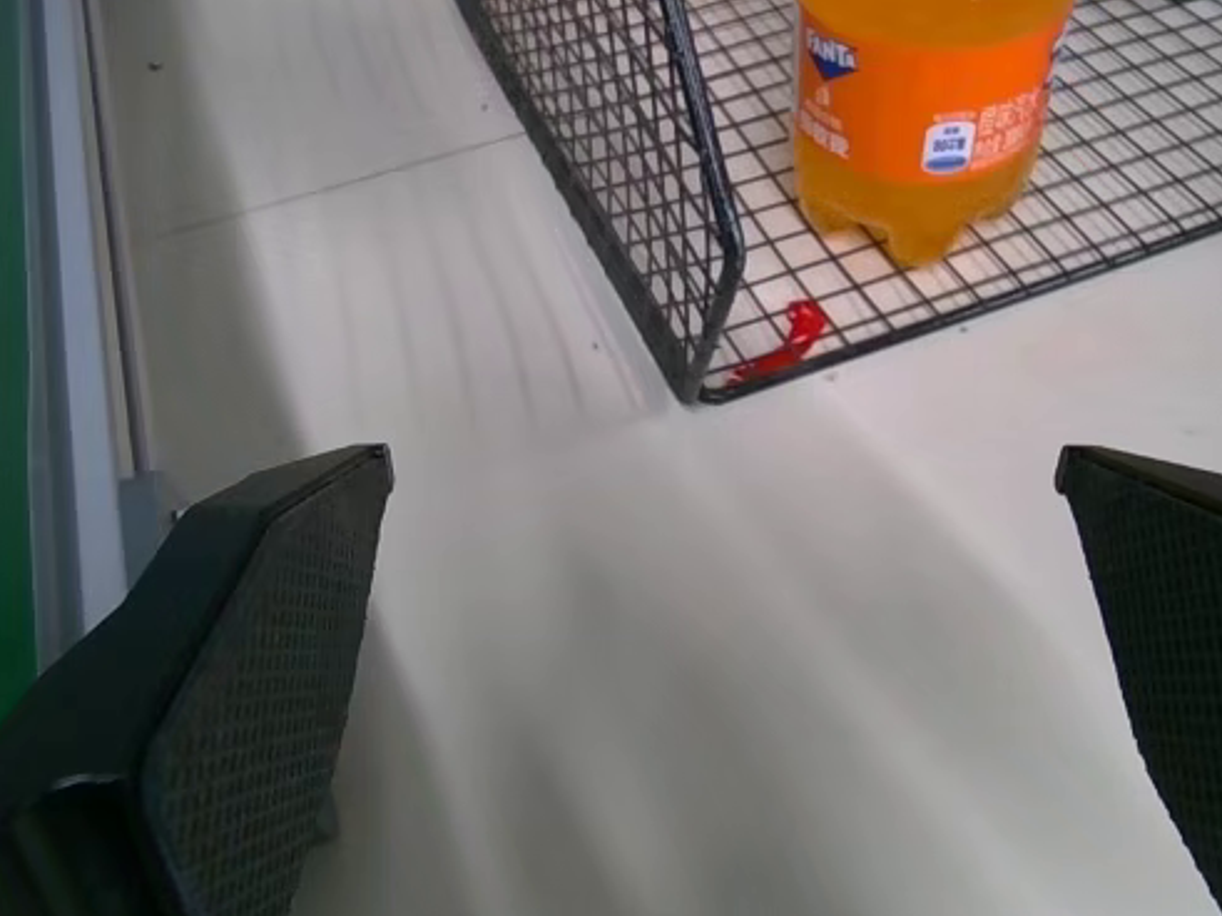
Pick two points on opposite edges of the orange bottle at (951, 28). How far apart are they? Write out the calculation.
Actual size ≈ 5.6 cm
Opposite edges: (796, 22), (1062, 33)
Size in the image = √((1062 - 796)² + (33 - 22)²) = 266 px
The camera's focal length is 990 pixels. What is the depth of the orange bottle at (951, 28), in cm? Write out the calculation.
Depth = focal length · actual size / size in the image = 990 · 5.6 / 266 = 20.8 cm
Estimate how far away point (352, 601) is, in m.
0.10
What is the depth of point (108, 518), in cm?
13.7
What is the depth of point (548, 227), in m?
0.28
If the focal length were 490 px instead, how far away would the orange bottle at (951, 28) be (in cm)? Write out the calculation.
Depth = focal length · actual size / size in the image = 490 · 5.6 / 266 = 10.3 cm
